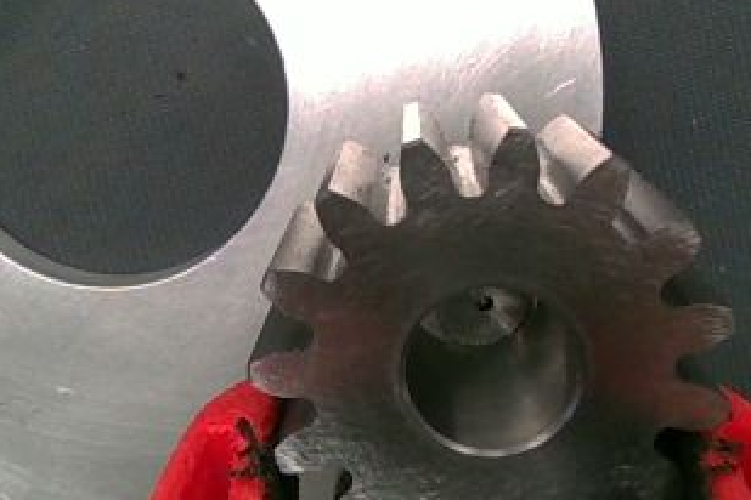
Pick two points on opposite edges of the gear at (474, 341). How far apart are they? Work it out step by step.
Actual size: about 4.1 cm
Edges: (298, 211), (671, 487)
Size in the image = sqrt((671 - 298)^2 + (487 - 211)^2) = 464 px
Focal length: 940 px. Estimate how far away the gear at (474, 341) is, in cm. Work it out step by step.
Depth = focal length * actual size / size in the image = 940 * 4.1 / 464 = 8.3 cm
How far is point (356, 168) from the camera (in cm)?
8.5
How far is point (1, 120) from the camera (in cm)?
13.2
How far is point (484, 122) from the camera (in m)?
0.105
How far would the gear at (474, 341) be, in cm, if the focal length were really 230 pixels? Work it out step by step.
Depth = focal length * actual size / size in the image = 230 * 4.1 / 464 = 2.0 cm
